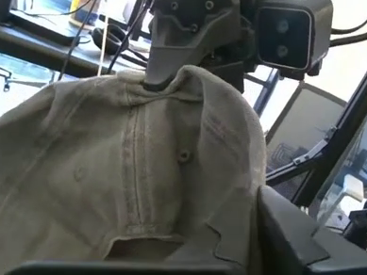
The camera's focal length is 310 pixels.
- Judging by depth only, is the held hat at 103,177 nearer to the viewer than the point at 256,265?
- no
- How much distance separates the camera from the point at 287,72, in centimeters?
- 23.9 centimeters
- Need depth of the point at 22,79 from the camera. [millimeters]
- 2793 millimeters
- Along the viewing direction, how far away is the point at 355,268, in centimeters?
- 3.6 centimeters
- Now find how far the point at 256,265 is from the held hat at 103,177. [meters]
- 0.087 meters
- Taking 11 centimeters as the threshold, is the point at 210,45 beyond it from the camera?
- yes
